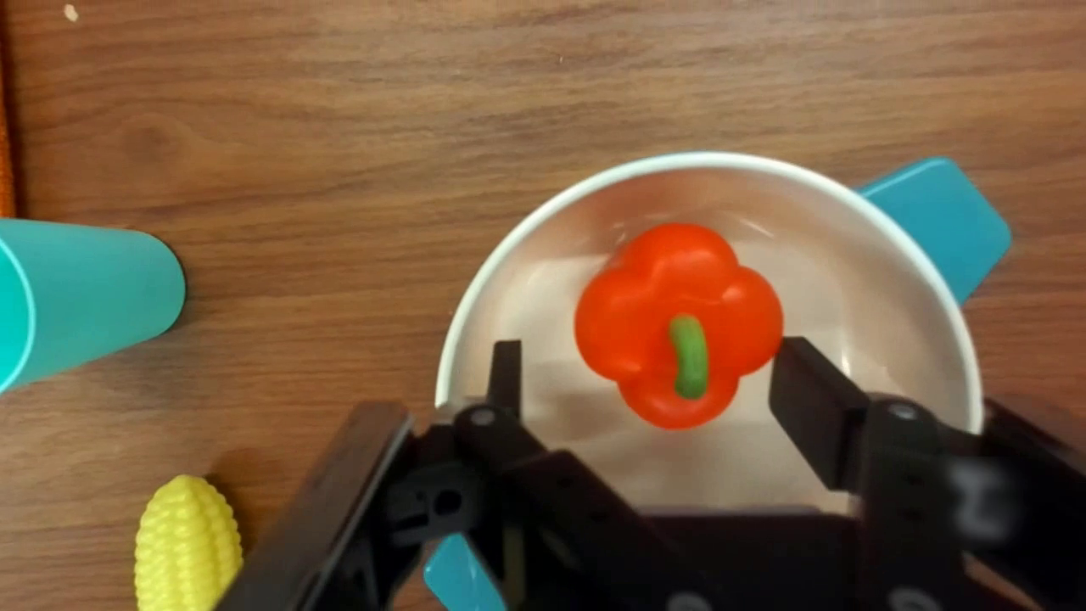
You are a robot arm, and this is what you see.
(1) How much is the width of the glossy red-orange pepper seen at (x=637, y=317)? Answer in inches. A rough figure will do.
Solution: 2in
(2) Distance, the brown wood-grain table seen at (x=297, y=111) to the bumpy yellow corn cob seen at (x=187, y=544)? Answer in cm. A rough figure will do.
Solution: 15cm
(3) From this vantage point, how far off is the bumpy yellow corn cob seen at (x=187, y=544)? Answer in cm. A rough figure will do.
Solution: 21cm
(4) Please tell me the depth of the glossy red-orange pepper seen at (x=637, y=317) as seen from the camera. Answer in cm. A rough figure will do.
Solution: 16cm
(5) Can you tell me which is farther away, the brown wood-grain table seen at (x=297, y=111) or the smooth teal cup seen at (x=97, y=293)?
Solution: The brown wood-grain table
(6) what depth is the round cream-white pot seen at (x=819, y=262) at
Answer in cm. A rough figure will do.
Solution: 18cm
